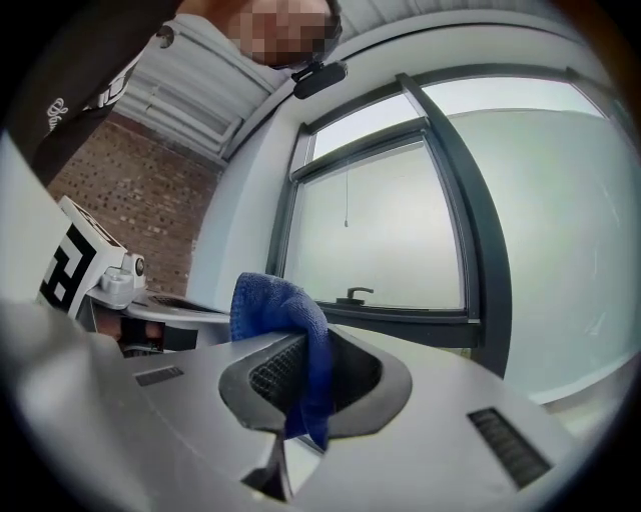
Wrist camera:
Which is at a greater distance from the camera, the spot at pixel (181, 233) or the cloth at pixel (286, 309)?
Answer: The spot at pixel (181, 233)
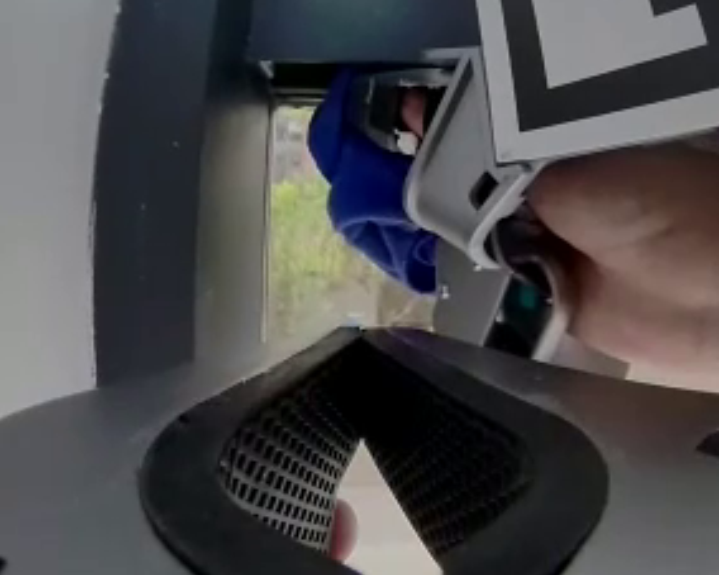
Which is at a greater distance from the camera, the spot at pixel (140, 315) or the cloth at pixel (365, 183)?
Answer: The cloth at pixel (365, 183)
